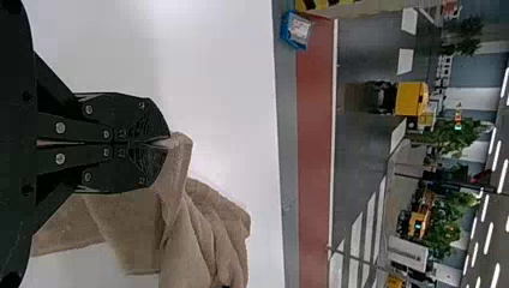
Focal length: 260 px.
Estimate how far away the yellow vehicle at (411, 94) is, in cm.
413.6
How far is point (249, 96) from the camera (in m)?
0.540
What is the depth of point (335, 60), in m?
2.916
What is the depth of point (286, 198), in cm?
241.1
